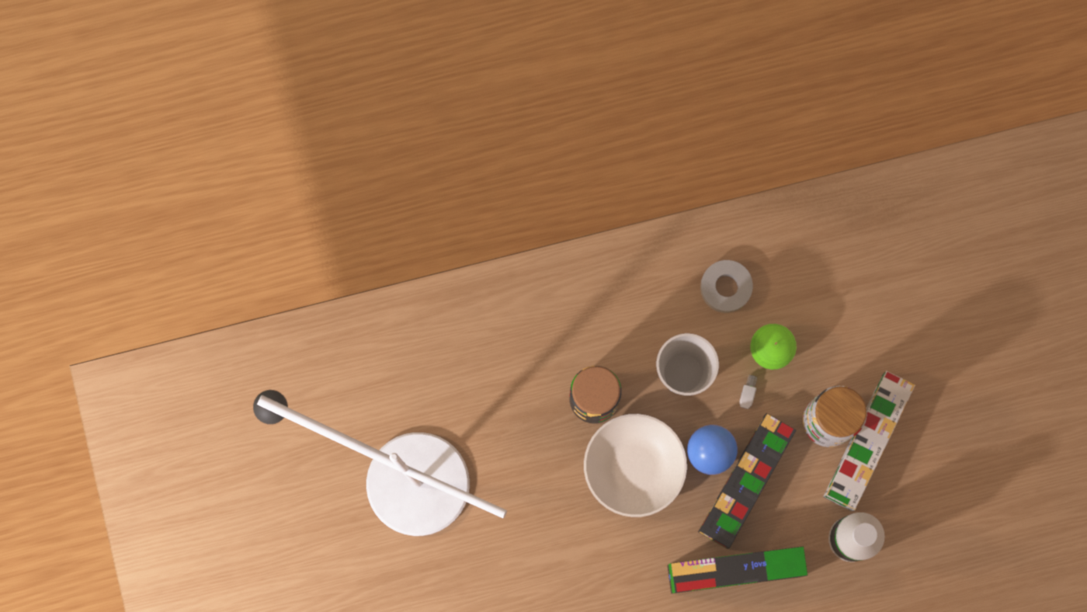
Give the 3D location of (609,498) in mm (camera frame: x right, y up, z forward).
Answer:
(90, -259, 3048)

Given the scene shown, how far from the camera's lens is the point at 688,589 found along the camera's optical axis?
116.49 inches

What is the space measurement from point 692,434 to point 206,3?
135.5 cm

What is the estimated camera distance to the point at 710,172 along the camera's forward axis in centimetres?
385.6

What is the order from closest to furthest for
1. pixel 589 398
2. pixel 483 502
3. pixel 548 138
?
1. pixel 483 502
2. pixel 589 398
3. pixel 548 138

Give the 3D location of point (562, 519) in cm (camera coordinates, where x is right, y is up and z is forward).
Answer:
(2.6, -29.0, 306.1)

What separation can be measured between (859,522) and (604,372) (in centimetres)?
38.5

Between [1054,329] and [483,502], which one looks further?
[1054,329]

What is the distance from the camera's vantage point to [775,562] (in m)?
2.964

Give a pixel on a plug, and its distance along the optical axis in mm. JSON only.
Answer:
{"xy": [748, 392], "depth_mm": 3073}

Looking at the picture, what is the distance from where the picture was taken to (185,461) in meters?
3.073

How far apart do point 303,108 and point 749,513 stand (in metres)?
1.233

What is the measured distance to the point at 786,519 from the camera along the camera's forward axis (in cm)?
306.0

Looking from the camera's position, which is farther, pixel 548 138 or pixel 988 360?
pixel 548 138

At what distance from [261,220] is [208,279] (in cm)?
13.4

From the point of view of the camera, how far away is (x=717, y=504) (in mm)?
3028

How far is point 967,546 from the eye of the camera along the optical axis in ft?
10.022

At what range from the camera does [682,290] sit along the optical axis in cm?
310.5
